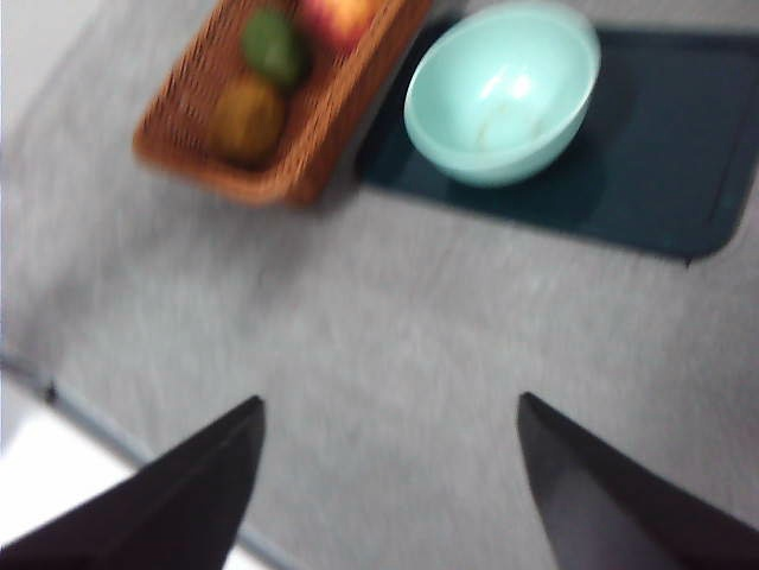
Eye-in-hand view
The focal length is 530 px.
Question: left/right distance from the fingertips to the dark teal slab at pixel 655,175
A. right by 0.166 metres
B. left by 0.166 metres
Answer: A

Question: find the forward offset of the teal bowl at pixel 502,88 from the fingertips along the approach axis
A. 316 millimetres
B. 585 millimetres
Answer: A

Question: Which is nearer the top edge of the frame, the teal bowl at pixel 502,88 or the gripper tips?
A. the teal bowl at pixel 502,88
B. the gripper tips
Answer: A

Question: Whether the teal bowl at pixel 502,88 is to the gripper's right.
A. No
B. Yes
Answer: B

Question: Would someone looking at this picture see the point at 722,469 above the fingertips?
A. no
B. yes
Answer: A

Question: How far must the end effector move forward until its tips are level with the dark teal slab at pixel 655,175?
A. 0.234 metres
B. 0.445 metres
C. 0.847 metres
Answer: A

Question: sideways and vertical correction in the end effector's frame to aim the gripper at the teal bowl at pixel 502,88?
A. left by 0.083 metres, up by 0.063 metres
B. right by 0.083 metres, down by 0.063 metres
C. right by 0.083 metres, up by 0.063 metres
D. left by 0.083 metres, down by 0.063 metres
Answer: C

